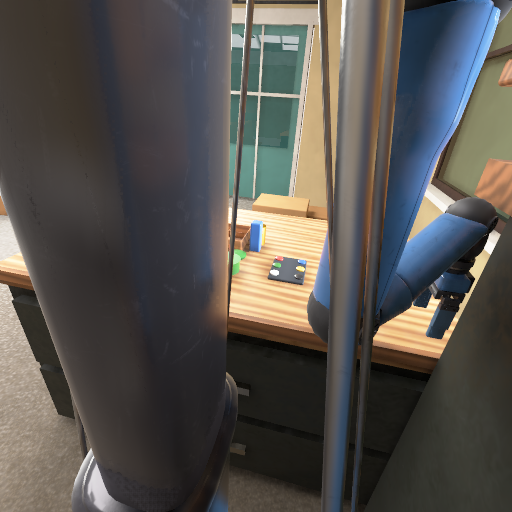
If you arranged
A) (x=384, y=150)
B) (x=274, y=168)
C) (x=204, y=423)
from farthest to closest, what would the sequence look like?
(x=274, y=168), (x=204, y=423), (x=384, y=150)

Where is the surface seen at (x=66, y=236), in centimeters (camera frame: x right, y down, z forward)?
(-8.0, -0.8, 12.2)

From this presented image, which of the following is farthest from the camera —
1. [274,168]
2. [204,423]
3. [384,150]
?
[274,168]

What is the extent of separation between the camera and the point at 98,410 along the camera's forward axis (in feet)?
0.59

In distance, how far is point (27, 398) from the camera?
1.46 metres

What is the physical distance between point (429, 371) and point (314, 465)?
1.934 feet

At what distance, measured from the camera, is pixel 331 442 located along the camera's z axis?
7.3 centimetres

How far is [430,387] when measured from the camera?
73.3 centimetres

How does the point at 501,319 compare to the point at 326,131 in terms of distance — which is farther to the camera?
the point at 501,319

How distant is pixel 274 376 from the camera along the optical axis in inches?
34.88

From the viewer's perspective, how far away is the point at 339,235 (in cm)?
5.2

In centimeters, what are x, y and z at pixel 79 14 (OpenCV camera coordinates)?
(-5.3, -7.3, 8.7)

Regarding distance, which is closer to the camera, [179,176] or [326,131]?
[179,176]

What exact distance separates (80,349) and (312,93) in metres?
4.31

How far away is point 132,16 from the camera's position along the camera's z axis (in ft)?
0.31

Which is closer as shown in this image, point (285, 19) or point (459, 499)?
point (459, 499)

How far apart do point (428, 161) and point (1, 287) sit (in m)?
2.95

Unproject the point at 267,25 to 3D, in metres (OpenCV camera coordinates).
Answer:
(0.145, -2.896, 3.613)

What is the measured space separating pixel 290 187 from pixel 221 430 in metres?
4.29

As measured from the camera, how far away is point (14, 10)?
87 millimetres

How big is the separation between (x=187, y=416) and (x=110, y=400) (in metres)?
0.06

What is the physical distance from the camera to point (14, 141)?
0.11 meters

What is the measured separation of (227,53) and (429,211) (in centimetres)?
305.5
